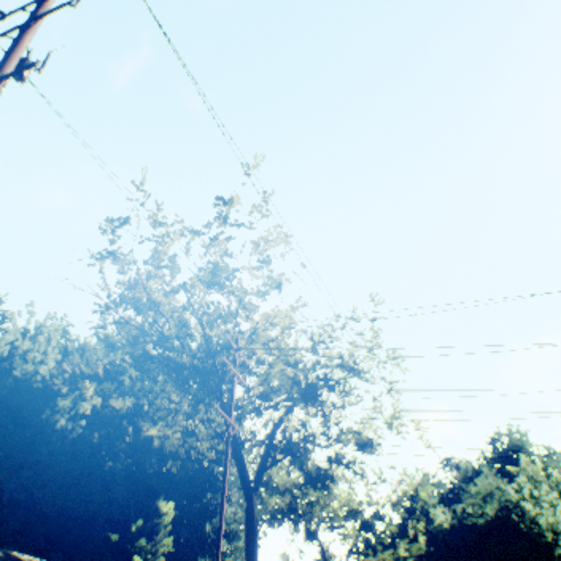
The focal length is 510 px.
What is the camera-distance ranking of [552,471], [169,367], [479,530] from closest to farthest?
1. [169,367]
2. [479,530]
3. [552,471]

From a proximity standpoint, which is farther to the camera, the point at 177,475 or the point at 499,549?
the point at 177,475

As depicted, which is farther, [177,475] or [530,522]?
[177,475]

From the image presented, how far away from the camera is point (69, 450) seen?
45.5 meters

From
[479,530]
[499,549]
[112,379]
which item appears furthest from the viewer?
[112,379]

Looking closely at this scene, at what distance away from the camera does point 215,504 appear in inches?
2370

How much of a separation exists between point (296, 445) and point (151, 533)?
3141cm

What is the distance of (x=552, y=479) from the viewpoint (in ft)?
208

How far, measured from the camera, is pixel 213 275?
29212mm

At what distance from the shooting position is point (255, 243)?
28393mm

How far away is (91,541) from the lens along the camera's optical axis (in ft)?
166

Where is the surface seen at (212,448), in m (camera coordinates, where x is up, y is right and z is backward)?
(-20.25, -8.74, -60.71)

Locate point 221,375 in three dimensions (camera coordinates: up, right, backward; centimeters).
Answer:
(-595, -393, -3138)

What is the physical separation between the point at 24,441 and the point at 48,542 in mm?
11360

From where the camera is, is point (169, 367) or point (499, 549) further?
point (499, 549)

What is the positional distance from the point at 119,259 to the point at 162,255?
2759 mm

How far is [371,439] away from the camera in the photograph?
3393cm

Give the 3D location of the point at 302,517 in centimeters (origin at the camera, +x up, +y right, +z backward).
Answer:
(-2022, 141, -4444)

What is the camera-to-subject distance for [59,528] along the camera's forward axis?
51906 mm

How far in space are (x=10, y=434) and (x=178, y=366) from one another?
3357 centimetres

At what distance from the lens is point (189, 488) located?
62.0m

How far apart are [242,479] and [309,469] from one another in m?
3.97

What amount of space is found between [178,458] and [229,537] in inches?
554
